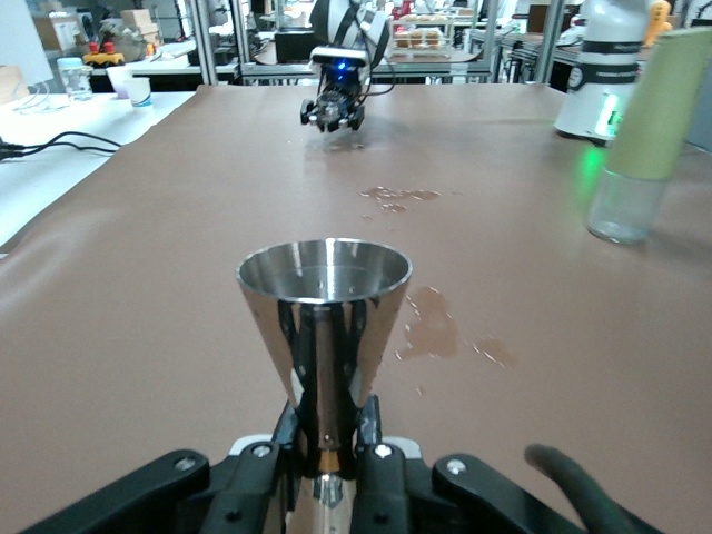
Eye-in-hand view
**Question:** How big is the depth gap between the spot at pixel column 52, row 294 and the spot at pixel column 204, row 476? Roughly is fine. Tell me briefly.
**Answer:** By about 13 in.

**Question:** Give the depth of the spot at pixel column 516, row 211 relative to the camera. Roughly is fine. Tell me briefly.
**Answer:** The spot at pixel column 516, row 211 sits about 24 in away.

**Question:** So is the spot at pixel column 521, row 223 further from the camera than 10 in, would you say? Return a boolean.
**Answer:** True

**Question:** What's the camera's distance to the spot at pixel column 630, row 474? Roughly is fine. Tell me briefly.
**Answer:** 11 in or so.

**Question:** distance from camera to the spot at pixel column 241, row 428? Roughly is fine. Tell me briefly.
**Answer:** I'd say 12 in.

